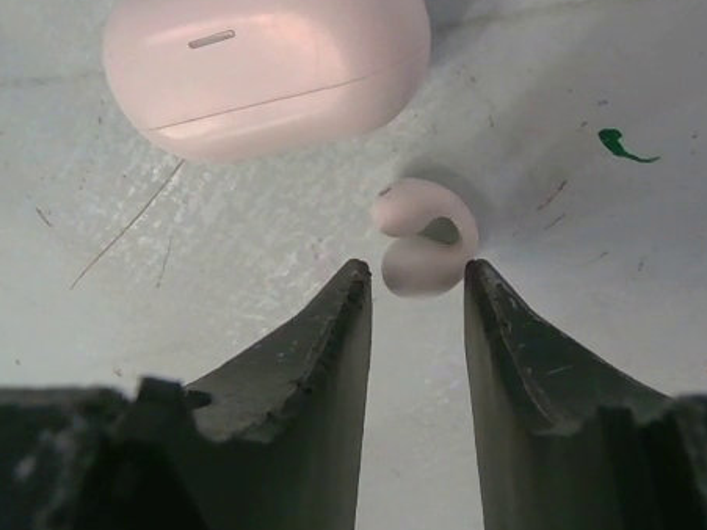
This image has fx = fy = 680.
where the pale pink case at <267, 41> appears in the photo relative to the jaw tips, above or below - Above
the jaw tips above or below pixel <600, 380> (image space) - Above
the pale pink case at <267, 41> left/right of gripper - Left
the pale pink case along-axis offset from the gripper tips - 1.1 cm
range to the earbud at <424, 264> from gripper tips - 0.3 cm
